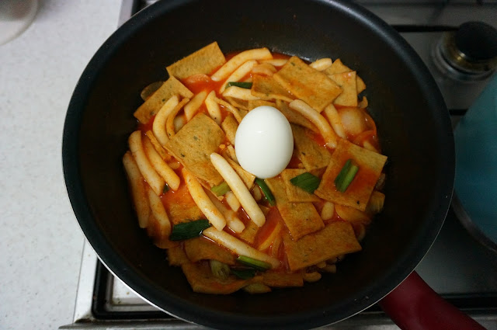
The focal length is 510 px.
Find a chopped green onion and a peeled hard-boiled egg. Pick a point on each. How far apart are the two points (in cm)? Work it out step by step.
Chopped green onion: pixel (189, 230), depth ≈ 38.2 cm
Peeled hard-boiled egg: pixel (264, 142), depth ≈ 37.5 cm
Offset across the image ≈ 8.6 cm
Depth offset = 38.2 − 37.5 = 0.7 cm
Straight-line distance = √(offset across the image² + depth offset²) = √(8.6² + 0.7²) = 8.6 cm
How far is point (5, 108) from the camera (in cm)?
45.6
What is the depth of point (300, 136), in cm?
41.3
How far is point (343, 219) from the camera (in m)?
0.40
